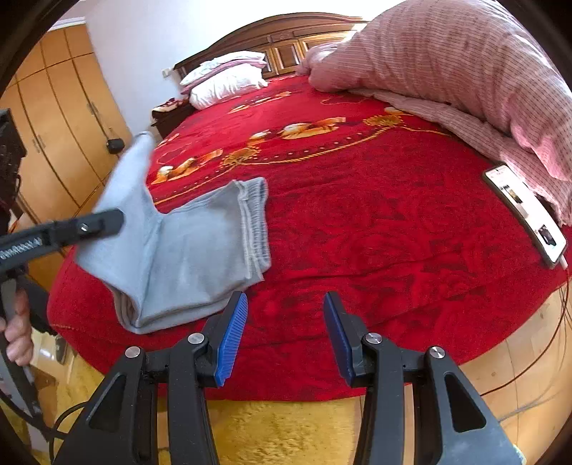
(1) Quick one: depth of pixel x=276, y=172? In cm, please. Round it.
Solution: 31 cm
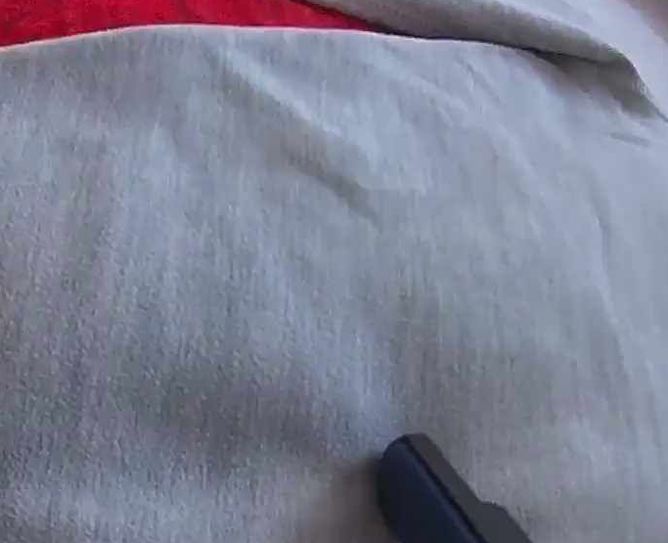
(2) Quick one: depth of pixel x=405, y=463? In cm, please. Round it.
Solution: 10 cm
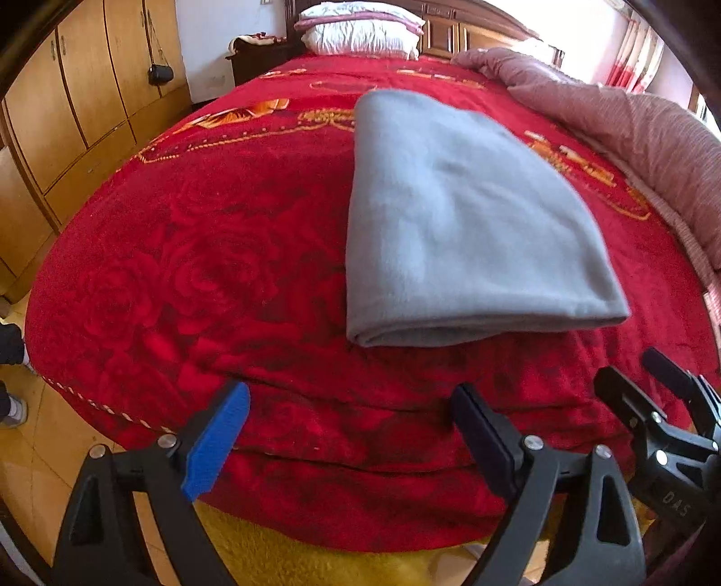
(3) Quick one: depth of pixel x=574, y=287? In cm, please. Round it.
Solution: 11 cm
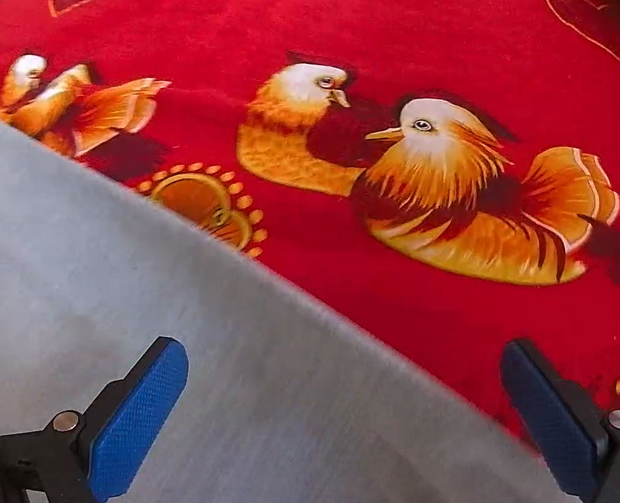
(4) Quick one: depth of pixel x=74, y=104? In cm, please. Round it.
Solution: 21 cm
